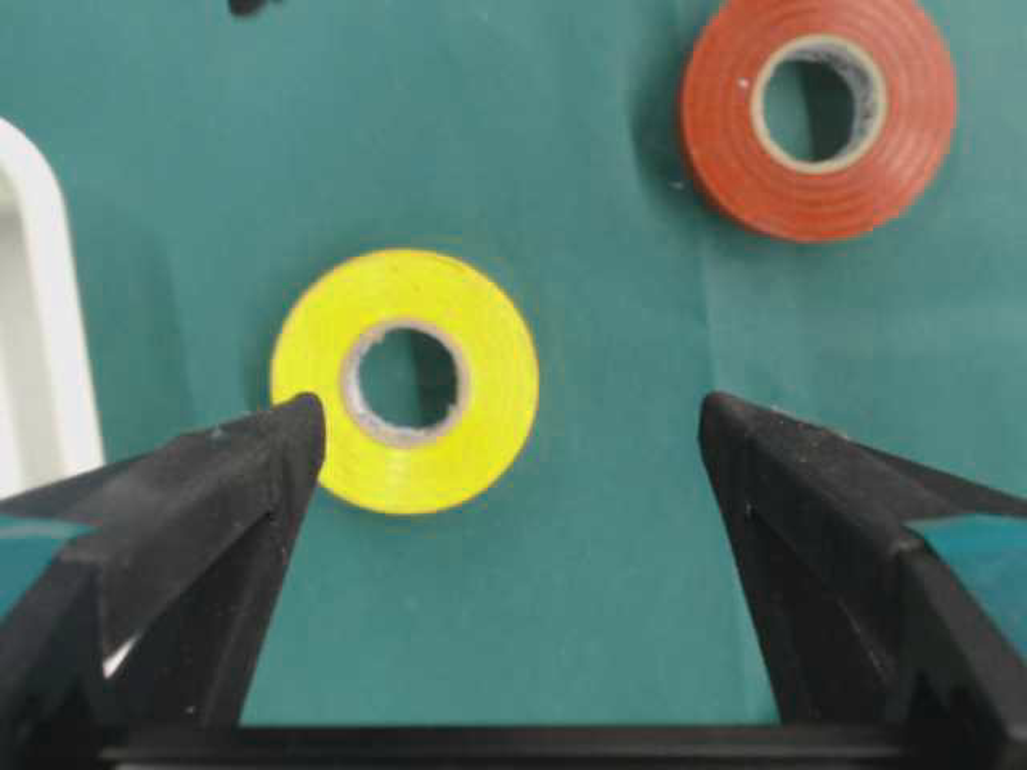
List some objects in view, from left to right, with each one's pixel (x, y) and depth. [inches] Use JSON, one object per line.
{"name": "white plastic tray", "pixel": [50, 430], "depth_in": 12.1}
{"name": "yellow tape roll", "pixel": [371, 464], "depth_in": 11.4}
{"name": "red tape roll", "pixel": [897, 66], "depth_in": 10.8}

